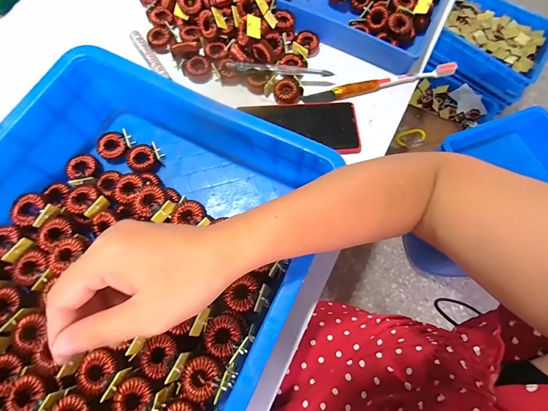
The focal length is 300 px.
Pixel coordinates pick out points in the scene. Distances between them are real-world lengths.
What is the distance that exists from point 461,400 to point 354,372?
0.177 m

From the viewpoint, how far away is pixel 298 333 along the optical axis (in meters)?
0.333

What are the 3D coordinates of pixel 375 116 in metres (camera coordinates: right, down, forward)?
(0.146, -0.127, 0.416)

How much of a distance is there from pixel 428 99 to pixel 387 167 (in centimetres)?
99.6

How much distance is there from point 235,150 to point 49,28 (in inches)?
14.43

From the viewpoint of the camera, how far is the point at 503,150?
0.827 meters

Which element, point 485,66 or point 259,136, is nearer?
point 259,136

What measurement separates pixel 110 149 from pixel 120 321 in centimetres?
26.3

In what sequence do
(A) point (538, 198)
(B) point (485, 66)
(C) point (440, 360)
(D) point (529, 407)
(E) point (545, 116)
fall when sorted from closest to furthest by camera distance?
(D) point (529, 407)
(A) point (538, 198)
(C) point (440, 360)
(E) point (545, 116)
(B) point (485, 66)

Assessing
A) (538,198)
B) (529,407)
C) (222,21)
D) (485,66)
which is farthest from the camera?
(485,66)

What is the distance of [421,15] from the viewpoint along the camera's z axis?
0.424 m

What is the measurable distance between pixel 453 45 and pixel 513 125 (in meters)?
0.399

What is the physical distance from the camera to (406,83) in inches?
16.78

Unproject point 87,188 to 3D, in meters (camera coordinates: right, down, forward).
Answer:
(-0.207, -0.020, 0.339)

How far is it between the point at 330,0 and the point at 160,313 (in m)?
0.500

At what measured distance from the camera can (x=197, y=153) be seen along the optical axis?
38.7 cm

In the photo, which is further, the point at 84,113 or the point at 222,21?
the point at 222,21

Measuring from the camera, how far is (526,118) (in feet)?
2.460

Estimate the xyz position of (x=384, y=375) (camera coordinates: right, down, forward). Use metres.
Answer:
(0.131, 0.200, 0.346)

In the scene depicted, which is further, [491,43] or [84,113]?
[491,43]

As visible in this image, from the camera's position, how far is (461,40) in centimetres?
96.8

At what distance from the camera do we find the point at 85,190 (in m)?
0.337

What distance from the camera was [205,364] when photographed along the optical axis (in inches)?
10.57
